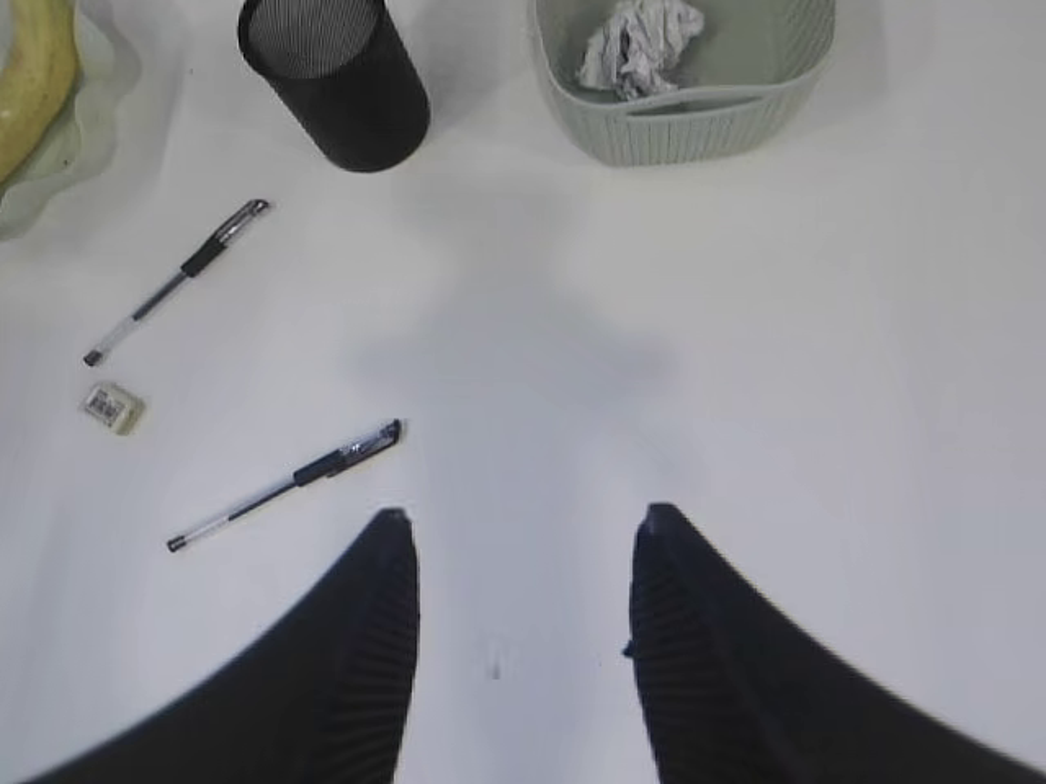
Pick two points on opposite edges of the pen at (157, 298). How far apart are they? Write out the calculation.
Real span ≈ 15.1 cm
Edge pixels: (87, 365), (262, 201)
Span in pixels = √((262 - 87)² + (365 - 201)²) = 240 px
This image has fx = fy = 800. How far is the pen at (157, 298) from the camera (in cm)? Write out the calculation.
Distance = focal length · real span / span in pixels = 800 · 15.1 / 240 = 50.3 cm
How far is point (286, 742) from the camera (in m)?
0.064
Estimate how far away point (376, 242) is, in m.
0.507
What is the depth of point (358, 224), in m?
0.512
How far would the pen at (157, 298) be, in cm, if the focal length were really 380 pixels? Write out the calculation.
Distance = focal length · real span / span in pixels = 380 · 15.1 / 240 = 23.9 cm
